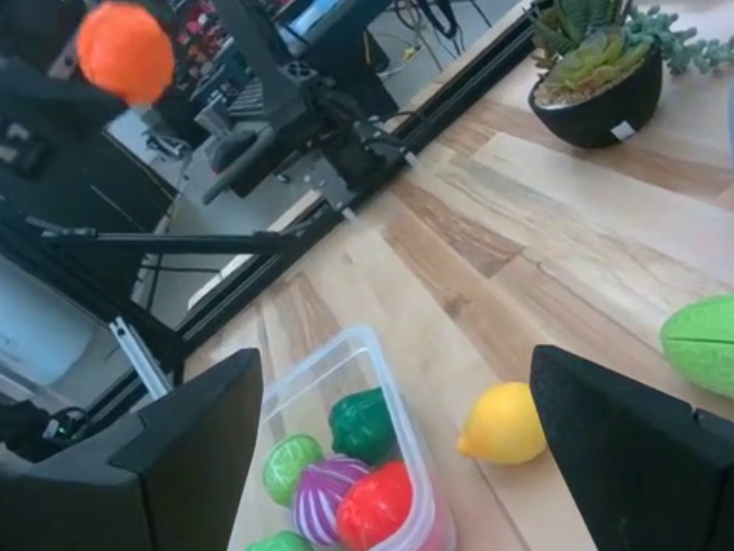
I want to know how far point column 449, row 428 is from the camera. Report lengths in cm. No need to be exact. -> approx. 34 centimetres
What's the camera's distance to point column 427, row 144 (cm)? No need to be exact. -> approx. 66 centimetres
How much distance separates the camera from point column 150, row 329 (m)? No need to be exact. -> approx. 0.66 metres
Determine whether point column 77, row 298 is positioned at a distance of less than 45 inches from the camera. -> yes
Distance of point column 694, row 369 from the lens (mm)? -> approx. 243 millimetres
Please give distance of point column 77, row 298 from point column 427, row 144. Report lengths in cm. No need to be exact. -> approx. 49 centimetres
